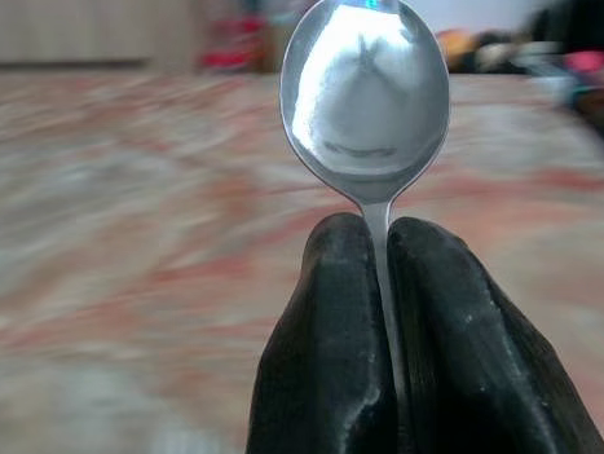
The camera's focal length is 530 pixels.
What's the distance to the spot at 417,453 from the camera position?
68 millimeters
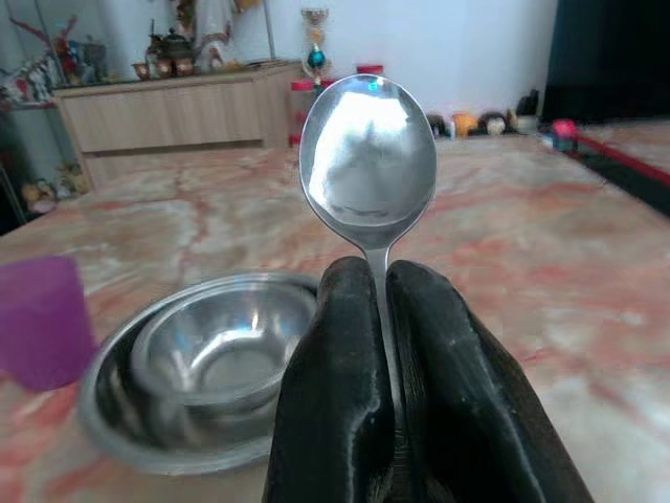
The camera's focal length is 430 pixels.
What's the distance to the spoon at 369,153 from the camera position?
122 millimeters
